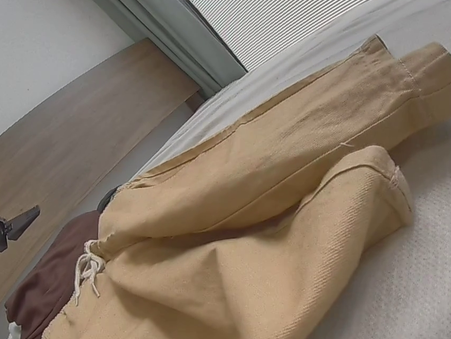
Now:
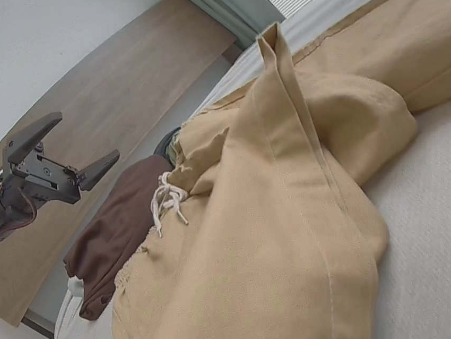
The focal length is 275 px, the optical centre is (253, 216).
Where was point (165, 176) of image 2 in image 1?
[89, 244]
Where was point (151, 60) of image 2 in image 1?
[113, 105]
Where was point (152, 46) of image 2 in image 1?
[115, 91]
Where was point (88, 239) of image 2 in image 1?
[26, 289]
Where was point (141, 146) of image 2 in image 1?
[93, 192]
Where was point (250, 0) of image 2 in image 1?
[213, 54]
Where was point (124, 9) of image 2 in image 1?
[94, 50]
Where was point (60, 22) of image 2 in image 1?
[31, 58]
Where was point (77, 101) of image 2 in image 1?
[37, 141]
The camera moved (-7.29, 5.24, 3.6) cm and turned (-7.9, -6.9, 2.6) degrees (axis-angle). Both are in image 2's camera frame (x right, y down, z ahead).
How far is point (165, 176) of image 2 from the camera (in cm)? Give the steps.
In image 1: (89, 244)
Lens distortion: too large to triangulate
Depth by eye ≈ 36.4 cm
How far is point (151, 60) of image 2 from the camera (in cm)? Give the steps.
In image 1: (113, 105)
Lens distortion: too large to triangulate
Depth by eye ≈ 100.1 cm
